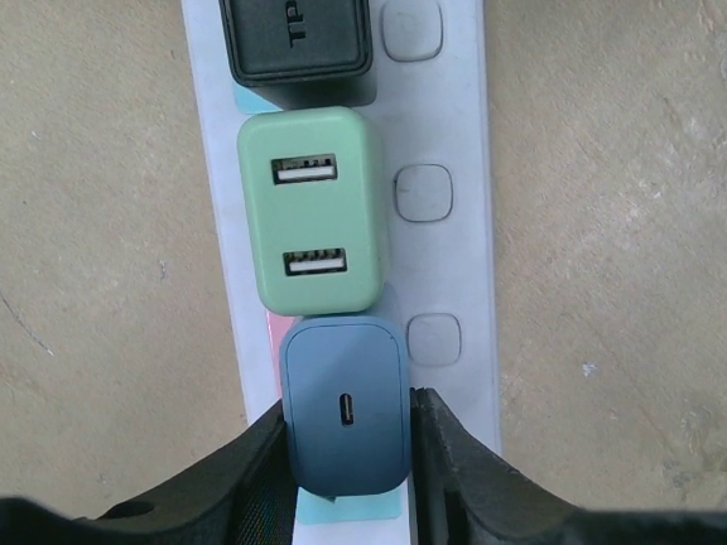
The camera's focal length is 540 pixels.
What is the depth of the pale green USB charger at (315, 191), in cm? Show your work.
Actual size: about 4.3 cm
Edges: (305, 110), (330, 313)
Size in the image = sqrt((330 - 305)^2 + (313 - 110)^2) = 205 px
Distance from the camera = focal length * actual size / size in the image = 540 * 4.3 / 205 = 11.3 cm
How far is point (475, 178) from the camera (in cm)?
15.7
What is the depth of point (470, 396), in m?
0.173
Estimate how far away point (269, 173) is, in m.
0.112
